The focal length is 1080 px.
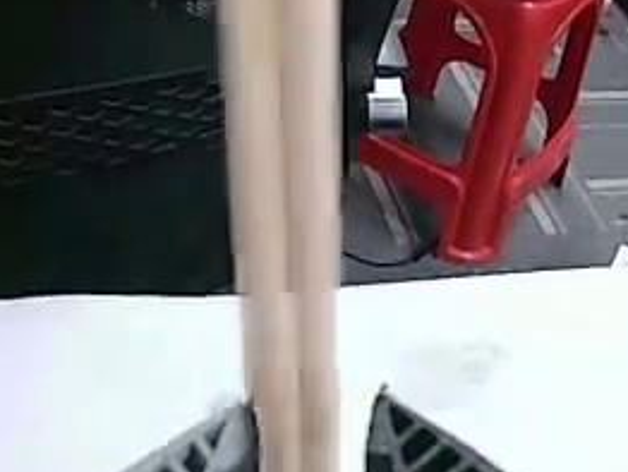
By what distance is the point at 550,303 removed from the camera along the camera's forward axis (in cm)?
46.6

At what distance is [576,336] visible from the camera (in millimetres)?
454

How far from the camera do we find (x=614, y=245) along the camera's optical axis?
151.6 cm

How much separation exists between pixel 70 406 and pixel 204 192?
0.369m

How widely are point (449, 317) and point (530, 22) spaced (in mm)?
883

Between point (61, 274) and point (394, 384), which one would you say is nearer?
point (394, 384)

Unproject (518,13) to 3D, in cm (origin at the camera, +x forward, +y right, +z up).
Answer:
(125.5, 23.9, 26.0)

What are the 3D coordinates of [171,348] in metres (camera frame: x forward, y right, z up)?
(0.417, -0.055, -0.043)

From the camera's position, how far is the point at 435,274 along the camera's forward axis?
1.431m

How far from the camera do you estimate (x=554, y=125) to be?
153.2cm

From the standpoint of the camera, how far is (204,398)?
40.3 centimetres

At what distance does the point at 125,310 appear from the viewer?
0.427 meters

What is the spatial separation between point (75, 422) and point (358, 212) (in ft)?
3.553

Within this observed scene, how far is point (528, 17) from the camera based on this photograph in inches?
49.49

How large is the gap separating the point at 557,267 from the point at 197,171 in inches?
33.30

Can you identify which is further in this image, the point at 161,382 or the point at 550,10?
the point at 550,10

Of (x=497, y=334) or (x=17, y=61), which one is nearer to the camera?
(x=497, y=334)

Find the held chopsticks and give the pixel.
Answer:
(276, 1)
